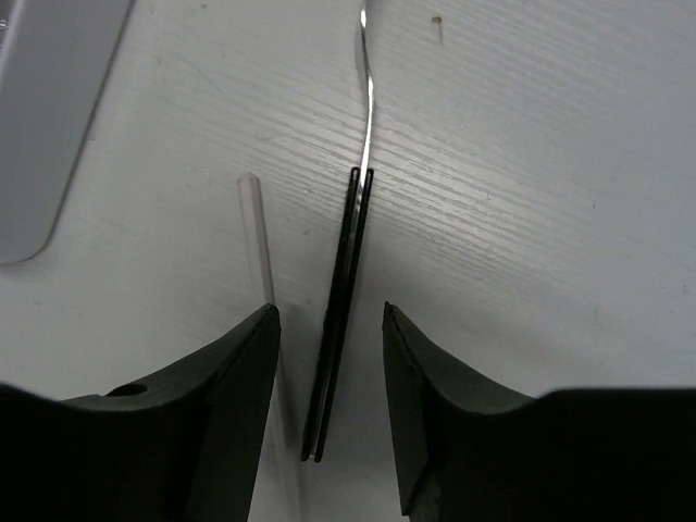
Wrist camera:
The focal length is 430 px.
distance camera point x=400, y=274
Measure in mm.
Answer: 166 millimetres
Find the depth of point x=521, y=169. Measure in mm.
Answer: 159 millimetres
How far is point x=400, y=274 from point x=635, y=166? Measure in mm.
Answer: 96 millimetres
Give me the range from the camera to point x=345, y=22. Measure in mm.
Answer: 158 millimetres
